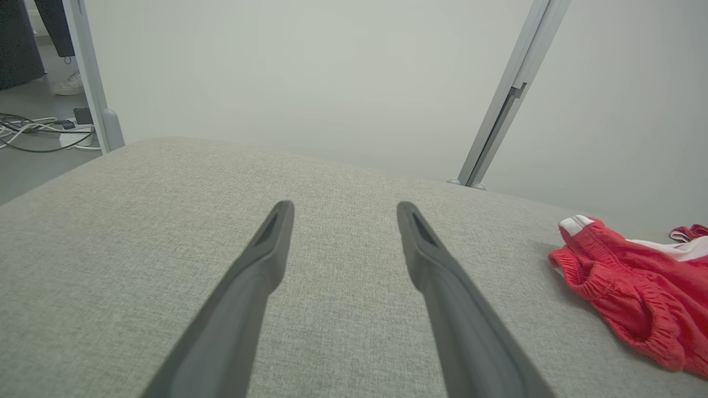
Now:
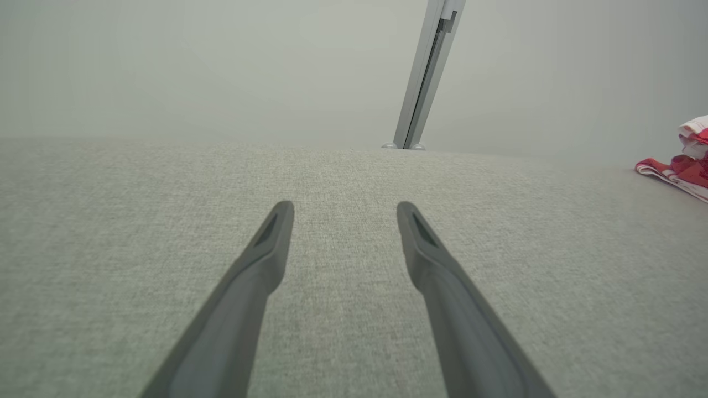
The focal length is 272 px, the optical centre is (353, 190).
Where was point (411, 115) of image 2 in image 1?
[477, 158]
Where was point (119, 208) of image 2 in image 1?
[311, 193]
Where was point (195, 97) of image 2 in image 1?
[314, 125]
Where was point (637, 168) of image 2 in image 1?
[671, 233]
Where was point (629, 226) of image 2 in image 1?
hidden
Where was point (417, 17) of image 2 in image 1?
[492, 85]
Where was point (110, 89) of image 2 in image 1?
[260, 113]
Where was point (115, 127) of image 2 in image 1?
[255, 138]
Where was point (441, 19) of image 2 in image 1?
[512, 87]
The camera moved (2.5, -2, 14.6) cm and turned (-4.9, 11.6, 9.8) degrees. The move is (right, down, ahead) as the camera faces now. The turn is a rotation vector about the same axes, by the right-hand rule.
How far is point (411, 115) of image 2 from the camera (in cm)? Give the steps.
Match in image 1: (477, 158)
Lens distortion: small
Corrected for the turn = (477, 158) rotated by (4.9, -11.6, -9.8) degrees = (408, 122)
Shift in y = 122 − 115 = 7 px, too small to triangulate
Depth ≈ 57.6 cm
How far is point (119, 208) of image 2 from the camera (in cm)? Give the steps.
Match in image 1: (311, 193)
Lens distortion: small
Corrected for the turn = (311, 193) rotated by (4.9, -11.6, -9.8) degrees = (251, 182)
Shift in x = 251 − 119 = 132 px
Pixels from centre = 251 − 353 = -102 px
Depth = (focal length × move right − pixels from centre × move ahead) ÷ shift = (272 × 2.5 − (-102) × 14.6) ÷ 132 = (680 − (-1489.2)) ÷ 132 = 2169.2 ÷ 132 = 16.4 cm
